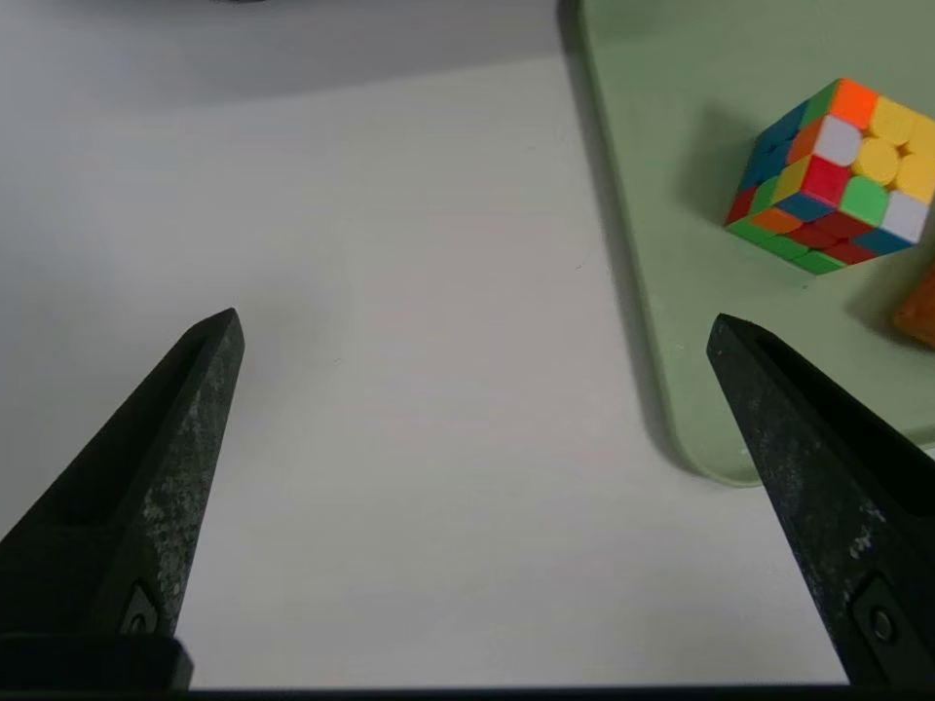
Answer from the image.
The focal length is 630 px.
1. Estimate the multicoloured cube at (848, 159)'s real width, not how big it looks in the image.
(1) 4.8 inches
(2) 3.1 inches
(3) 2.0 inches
2
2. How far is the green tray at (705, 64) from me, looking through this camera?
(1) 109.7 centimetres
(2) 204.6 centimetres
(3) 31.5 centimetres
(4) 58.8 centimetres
3
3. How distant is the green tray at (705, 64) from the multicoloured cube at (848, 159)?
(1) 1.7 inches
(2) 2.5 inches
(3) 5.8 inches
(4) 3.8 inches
4
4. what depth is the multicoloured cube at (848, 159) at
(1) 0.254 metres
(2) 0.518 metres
1
